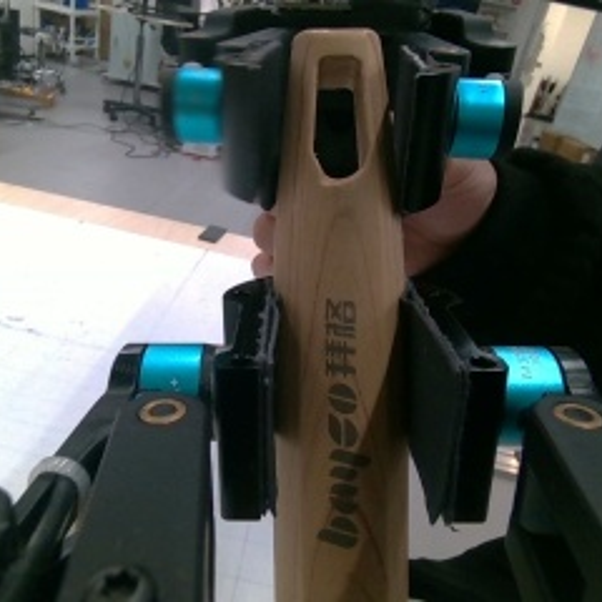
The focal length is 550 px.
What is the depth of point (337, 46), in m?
0.090
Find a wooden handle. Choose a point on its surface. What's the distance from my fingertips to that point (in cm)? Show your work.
Where the fingertips would meet: pixel (330, 336), depth ≈ 11.4 cm
Wooden handle: pixel (339, 272), depth ≈ 8.3 cm
Forward = object depth − fingertip depth = 8.3 − 11.4 = -3.1 cm
Right of the fingertips ≈ -0.1 cm
Down from the fingertips ≈ -1.2 cm
Distance = √(forward² + right² + down²) = √((-3.1)² + (-0.1)² + (-1.2)²) = 3.3 cm
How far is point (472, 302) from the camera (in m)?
0.267
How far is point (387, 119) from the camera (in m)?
0.101
